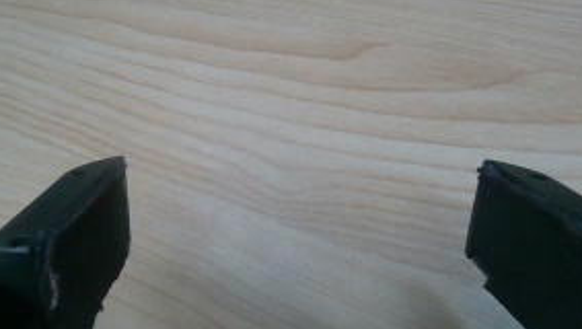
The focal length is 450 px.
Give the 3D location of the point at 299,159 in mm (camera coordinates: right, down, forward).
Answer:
(2, -2, 145)

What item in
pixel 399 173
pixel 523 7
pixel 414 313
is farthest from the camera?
pixel 523 7

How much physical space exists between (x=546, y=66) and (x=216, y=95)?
4.58 inches

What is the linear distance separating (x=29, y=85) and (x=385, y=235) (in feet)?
0.499

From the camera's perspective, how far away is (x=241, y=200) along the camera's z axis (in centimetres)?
13.7

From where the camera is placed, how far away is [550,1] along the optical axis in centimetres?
18.3

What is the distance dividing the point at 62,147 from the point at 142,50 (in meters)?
0.055

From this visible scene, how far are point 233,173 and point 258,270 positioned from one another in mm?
34

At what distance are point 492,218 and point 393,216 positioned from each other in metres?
0.042

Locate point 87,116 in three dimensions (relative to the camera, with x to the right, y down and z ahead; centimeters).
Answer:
(-7.7, -1.8, 16.3)

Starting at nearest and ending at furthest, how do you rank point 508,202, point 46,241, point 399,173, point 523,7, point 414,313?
point 46,241, point 508,202, point 414,313, point 399,173, point 523,7

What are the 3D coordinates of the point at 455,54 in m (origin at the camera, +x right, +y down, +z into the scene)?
(0.060, -0.040, 0.169)

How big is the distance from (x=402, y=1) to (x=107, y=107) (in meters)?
0.128

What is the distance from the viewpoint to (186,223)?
5.25 inches

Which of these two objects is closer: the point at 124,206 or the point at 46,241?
the point at 46,241

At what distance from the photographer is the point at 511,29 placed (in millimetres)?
175

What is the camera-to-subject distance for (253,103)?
0.161 m

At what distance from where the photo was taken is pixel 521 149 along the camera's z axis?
0.466 feet

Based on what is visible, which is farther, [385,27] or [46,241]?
[385,27]

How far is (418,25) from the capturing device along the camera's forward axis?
0.591 feet

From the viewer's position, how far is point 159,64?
0.583 feet

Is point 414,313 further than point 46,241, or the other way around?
point 414,313

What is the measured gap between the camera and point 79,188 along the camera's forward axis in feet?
0.257
